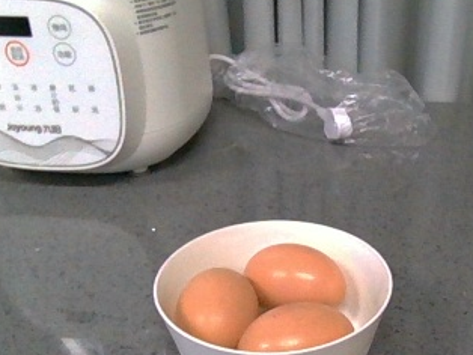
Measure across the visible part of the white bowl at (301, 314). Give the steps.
Physical size ≈ 10.9 cm
Endpoints: (160, 314), (381, 314)
Size in pixels = 381 - 160 = 221 px
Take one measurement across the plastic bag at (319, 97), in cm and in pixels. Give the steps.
Physical size ≈ 7.0 cm
Endpoints: (310, 137), (327, 69)
Size in pixels = sqrt((327 - 310)^2 + (137 - 69)^2) = 70 px
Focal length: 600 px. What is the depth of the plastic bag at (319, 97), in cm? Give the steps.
Distance from the camera = focal length * physical size / size in pixels = 600 * 7.0 / 70 = 60.0 cm
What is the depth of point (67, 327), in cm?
34.3
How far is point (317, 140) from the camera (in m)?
0.60
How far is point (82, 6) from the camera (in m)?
0.42
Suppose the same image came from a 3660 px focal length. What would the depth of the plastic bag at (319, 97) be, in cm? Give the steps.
Distance from the camera = focal length * physical size / size in pixels = 3660 * 7.0 / 70 = 366.0 cm
